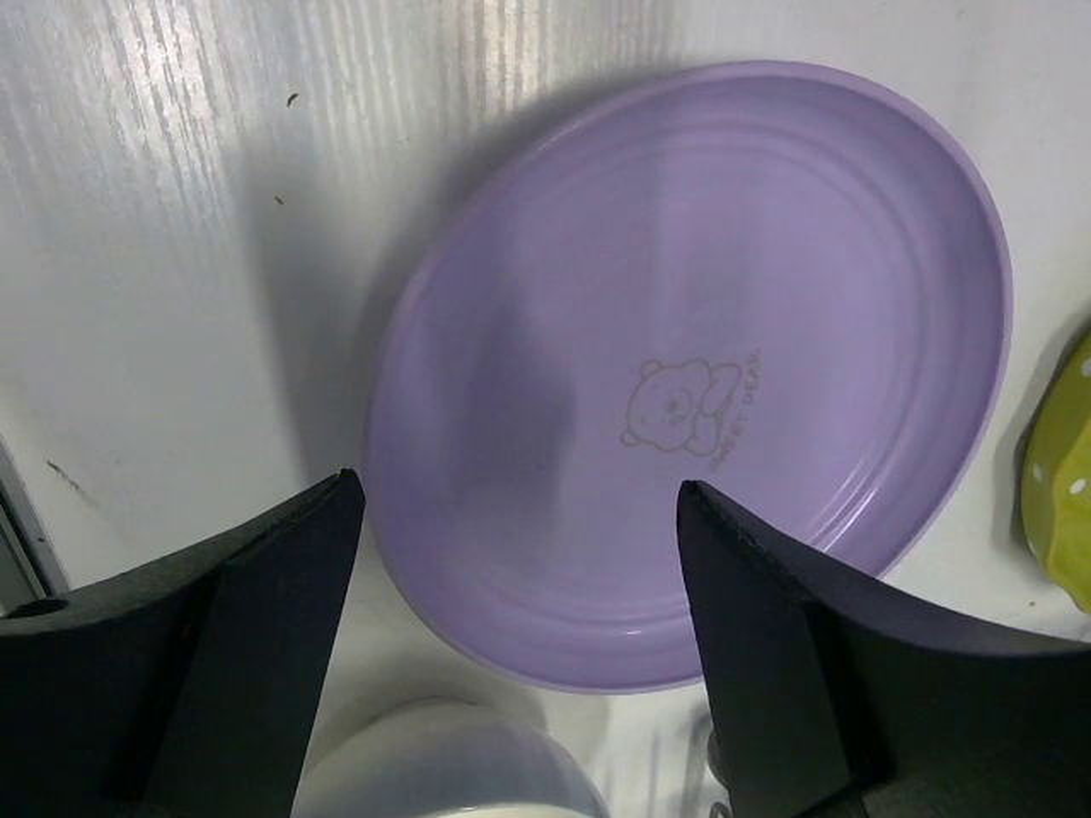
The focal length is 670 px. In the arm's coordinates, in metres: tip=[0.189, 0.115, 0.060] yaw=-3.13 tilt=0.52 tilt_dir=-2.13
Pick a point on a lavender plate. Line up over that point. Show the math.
Lavender plate: at (737, 282)
Spot straight below the gripper: (470, 396)
Offset right in the image ≈ 0.082 m
Offset up in the image ≈ 0.029 m
Image right, in the arm's axes = (cos(yaw), sin(yaw)) = (cos(-3.13), sin(-3.13)) = (-1.000, -0.012)
Image up, in the arm's axes = (-sin(yaw), cos(yaw)) = (0.012, -1.000)
Move = offset right × image right + offset up × image up = 0.082 × (-1.000, -0.012) + 0.029 × (0.012, -1.000) = (-0.082, -0.030) m
Target = tip + move = (0.189, 0.115) + (-0.082, -0.030) = (0.107, 0.085) m
Distance to move = √((-0.082)² + (-0.030)²) = 0.087 m
Lined up already (within 0.02 m)? 0.087 ≥ 0.02, so no
